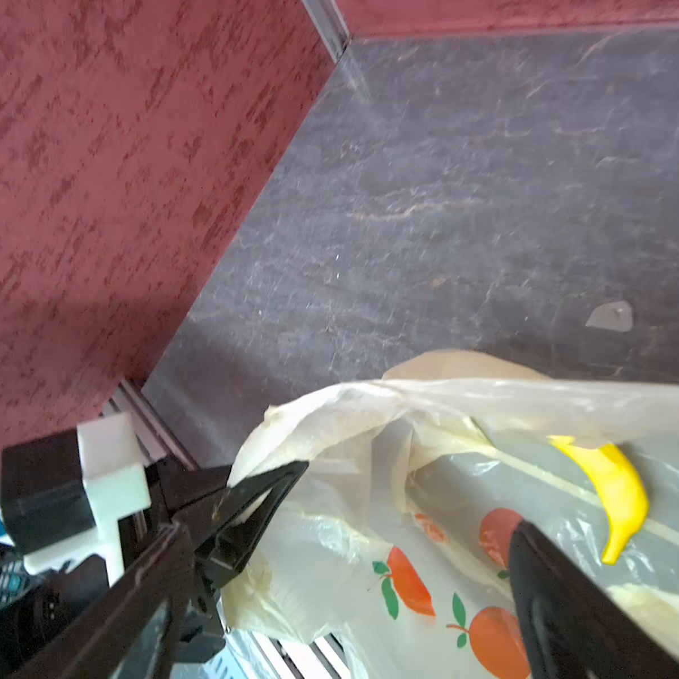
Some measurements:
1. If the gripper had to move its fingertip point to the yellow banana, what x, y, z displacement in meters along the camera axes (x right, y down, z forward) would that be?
(0.204, 0.048, 0.201)
